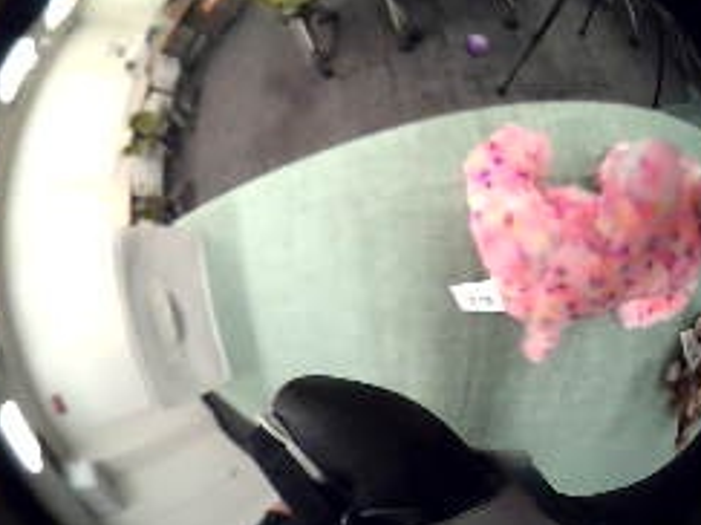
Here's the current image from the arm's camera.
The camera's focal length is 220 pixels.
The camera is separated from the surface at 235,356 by 363 millimeters.
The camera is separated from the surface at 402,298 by 207 millimeters.
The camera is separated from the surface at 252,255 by 303 millimeters.
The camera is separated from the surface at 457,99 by 653 millimeters.
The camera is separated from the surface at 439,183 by 176 millimeters.
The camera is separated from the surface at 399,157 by 188 millimeters.
